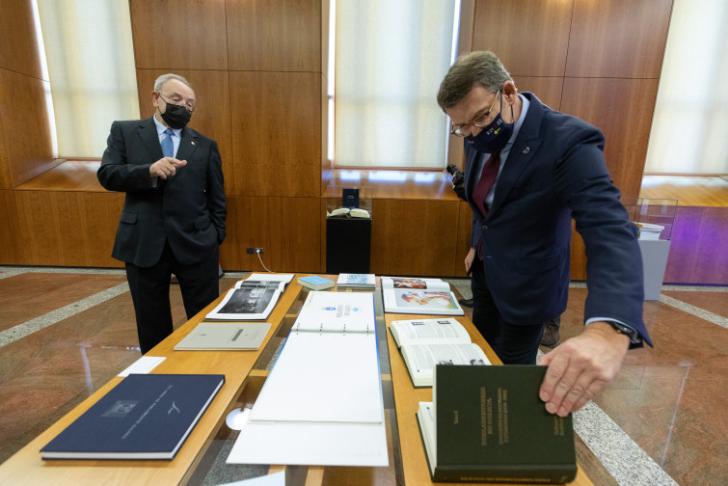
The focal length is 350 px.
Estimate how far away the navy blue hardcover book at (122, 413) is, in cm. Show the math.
Opposite edges: (42, 458), (223, 375)
Physical size ≈ 39.7 cm
Apparent size = √((223 - 42)² + (458 - 375)²) = 199 px
Depth = focal length × physical size / apparent size = 350 × 39.7 / 199 = 69.8 cm
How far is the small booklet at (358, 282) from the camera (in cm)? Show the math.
Opposite edges: (336, 281), (376, 282)
Physical size ≈ 18.9 cm
Apparent size = √((376 - 336)² + (282 - 281)²) = 40 px
Depth = focal length × physical size / apparent size = 350 × 18.9 / 40 = 165.4 cm
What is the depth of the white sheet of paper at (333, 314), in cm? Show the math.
Opposite edges: (296, 318), (375, 319)
Physical size ≈ 28.8 cm
Apparent size = √((375 - 296)² + (319 - 318)²) = 79 px
Depth = focal length × physical size / apparent size = 350 × 28.8 / 79 = 127.6 cm
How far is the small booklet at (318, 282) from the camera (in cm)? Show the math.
Opposite edges: (297, 282), (334, 283)
Physical size ≈ 17.7 cm
Apparent size = √((334 - 297)² + (283 - 282)²) = 37 px
Depth = focal length × physical size / apparent size = 350 × 17.7 / 37 = 167.4 cm
